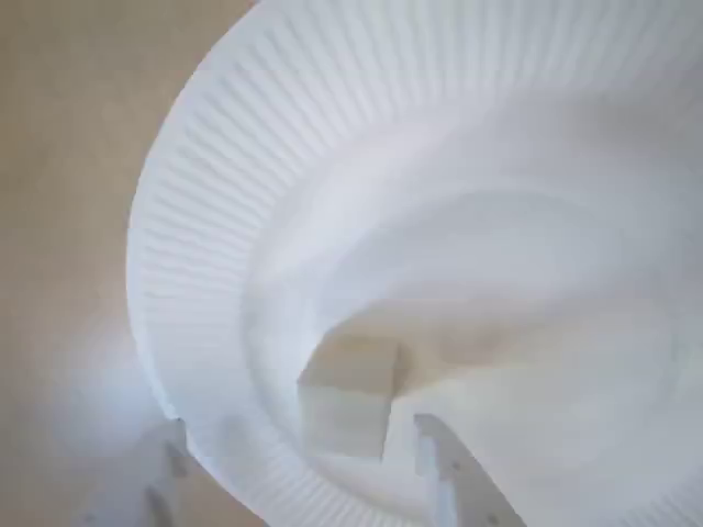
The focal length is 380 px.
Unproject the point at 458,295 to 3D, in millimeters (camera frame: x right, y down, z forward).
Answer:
(41, 2, 114)

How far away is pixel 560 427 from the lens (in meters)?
0.123

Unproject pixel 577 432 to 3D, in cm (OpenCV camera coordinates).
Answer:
(8.2, 4.6, 12.2)

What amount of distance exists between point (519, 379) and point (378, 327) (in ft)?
0.152

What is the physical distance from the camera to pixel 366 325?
0.406 feet

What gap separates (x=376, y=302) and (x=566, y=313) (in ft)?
0.177

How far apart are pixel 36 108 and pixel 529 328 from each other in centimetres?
17.7

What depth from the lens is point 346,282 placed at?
120 mm

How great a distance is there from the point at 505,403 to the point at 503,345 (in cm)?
2.1

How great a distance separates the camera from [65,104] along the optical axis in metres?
0.128

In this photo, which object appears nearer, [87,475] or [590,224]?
[590,224]

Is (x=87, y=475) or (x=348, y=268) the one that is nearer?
(x=348, y=268)

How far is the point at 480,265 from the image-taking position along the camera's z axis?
0.360 feet

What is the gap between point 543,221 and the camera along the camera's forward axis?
0.102 metres

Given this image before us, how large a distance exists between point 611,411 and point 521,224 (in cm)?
6.7

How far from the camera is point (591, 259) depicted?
103mm

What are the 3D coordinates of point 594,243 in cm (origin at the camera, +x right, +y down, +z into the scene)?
(7.3, -1.2, 10.2)

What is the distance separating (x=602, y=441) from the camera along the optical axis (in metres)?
0.122

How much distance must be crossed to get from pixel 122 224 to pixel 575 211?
146 mm

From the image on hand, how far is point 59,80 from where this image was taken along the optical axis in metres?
0.125

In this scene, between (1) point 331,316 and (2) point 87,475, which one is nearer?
(1) point 331,316
